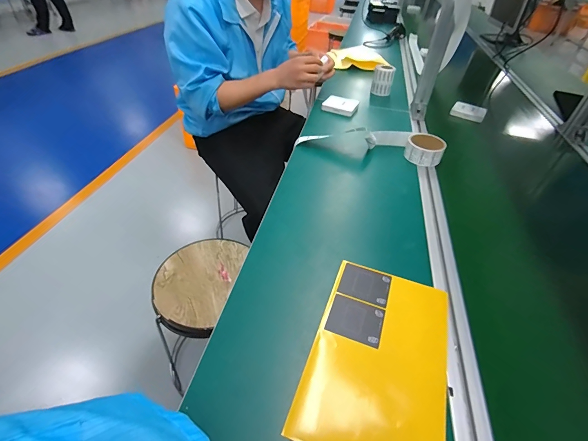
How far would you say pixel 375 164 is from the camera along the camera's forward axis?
2.585 ft

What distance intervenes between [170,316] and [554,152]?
1.198 metres

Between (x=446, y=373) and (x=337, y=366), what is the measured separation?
0.135 m

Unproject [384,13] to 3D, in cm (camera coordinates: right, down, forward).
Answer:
(58.9, -135.0, 208.9)

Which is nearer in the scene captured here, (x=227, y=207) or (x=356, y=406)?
(x=356, y=406)

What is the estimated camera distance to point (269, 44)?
3.524 ft

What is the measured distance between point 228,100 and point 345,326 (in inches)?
30.08

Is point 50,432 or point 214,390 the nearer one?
point 50,432

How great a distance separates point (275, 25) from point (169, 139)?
127.3cm

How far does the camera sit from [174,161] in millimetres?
2072

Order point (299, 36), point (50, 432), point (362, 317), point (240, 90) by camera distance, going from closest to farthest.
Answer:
point (50, 432), point (362, 317), point (240, 90), point (299, 36)

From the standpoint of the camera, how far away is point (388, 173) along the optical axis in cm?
76.3

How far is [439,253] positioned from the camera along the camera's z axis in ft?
1.794

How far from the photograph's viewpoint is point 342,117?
3.085 ft

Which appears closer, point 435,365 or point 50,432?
point 50,432

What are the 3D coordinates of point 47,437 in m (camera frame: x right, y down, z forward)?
(-0.144, 0.127, 0.187)

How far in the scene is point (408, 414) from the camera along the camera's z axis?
36.3 cm

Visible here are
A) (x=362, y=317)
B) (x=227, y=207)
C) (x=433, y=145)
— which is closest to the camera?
(x=362, y=317)

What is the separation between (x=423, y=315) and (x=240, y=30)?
2.949 feet

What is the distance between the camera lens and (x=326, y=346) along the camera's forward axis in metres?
0.411

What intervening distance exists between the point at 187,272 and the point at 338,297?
50.4cm

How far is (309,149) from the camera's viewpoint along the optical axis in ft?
2.592

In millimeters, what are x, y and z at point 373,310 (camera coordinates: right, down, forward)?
(113, 129, 458)
